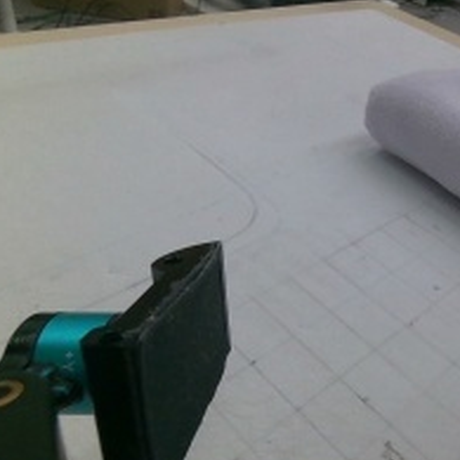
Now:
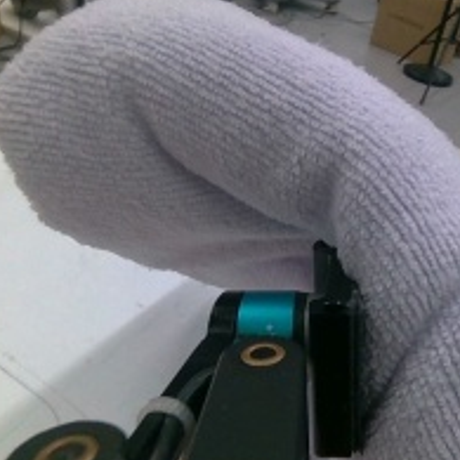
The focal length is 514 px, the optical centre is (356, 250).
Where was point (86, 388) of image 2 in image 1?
[273, 189]
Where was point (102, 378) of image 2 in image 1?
[285, 186]
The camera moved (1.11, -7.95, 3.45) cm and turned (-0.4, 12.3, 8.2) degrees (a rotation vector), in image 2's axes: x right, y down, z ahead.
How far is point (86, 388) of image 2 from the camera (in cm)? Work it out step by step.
Match in image 1: (273, 189)
Lens distortion: small
Corrected for the turn = (273, 189) rotated by (0.4, -12.3, -8.2) degrees = (145, 203)
Disparity in y = 203 − 388 = -185 px
Pixels from centre = 203 − 250 = -47 px
Depth = (focal length × move down − pixels from centre × move ahead) ÷ disparity = (514 × (-7.95) − (-47) × 3.45) ÷ (-185) = (-4086.3 − (-162.15)) ÷ (-185) = -3924.15 ÷ (-185) = 21.2 cm
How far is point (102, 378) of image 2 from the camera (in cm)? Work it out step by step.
Match in image 1: (285, 186)
Lens distortion: small
Corrected for the turn = (285, 186) rotated by (0.4, -12.3, -8.2) degrees = (158, 198)
Disparity in y = 198 − 378 = -180 px
Pixels from centre = 198 − 250 = -52 px
Depth = (focal length × move down − pixels from centre × move ahead) ÷ disparity = (514 × (-7.95) − (-52) × 3.45) ÷ (-180) = (-4086.3 − (-179.4)) ÷ (-180) = -3906.9 ÷ (-180) = 21.7 cm
